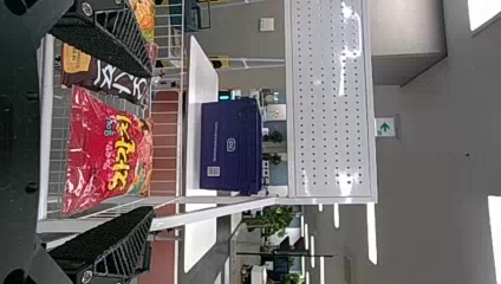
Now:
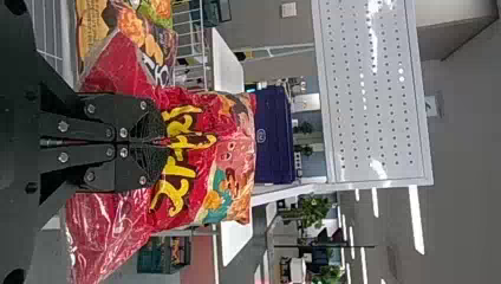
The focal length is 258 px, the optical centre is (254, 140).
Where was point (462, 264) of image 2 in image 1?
[407, 273]
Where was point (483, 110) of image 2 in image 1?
[432, 135]
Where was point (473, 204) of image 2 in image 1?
[419, 218]
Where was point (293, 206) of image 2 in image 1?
[258, 213]
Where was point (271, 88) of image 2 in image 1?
[244, 99]
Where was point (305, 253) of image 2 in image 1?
[267, 261]
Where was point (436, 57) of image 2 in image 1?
[396, 83]
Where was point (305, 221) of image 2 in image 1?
[269, 229]
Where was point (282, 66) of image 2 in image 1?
[257, 78]
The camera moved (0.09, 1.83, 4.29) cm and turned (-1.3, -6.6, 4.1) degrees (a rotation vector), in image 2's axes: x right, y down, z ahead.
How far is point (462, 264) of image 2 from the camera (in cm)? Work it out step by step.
Match in image 1: (407, 273)
Lens distortion: small
Corrected for the turn = (407, 273) rotated by (1.3, 6.6, -4.1) degrees = (458, 263)
Parallax in x = 458 − 462 = -4 px, too small to triangulate
Depth by eye ≈ 249.0 cm
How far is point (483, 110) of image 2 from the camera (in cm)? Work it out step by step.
Match in image 1: (432, 135)
Lens distortion: small
Corrected for the turn = (432, 135) rotated by (1.3, 6.6, -4.1) degrees = (479, 113)
Parallax in x = 479 − 483 = -4 px, too small to triangulate
Depth by eye ≈ 212.3 cm
